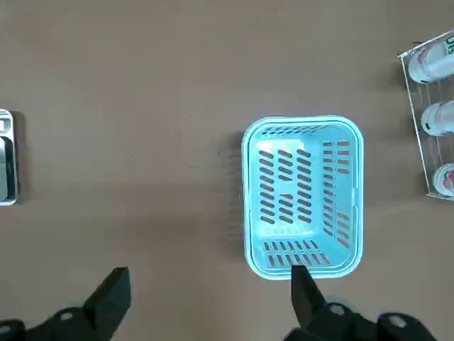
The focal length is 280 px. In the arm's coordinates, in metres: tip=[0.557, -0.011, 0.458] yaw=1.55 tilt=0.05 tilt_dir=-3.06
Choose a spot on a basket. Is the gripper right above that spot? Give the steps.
Basket: at (248, 198)
Going straight down, the gripper lands at: (226, 183)
Error right in the picture ≈ 0.040 m
Error up in the picture ≈ -0.010 m
Picture right, in the arm's axes = (cos(yaw), sin(yaw)) = (cos(1.55), sin(1.55)) = (0.021, 1.000)
Picture up, in the arm's axes = (-sin(yaw), cos(yaw)) = (-1.000, 0.021)
Move = error right × picture right + error up × picture up = 0.040 × (0.021, 1.000) + (-0.010) × (-1.000, 0.021) = (0.011, 0.040) m
New position = tip + move = (0.557, -0.011) + (0.011, 0.040) = (0.568, 0.029) m
Distance to move = √(0.011² + 0.040²) = 0.041 m
Lined up (within 0.02 m)? 0.041 ≥ 0.02, so no
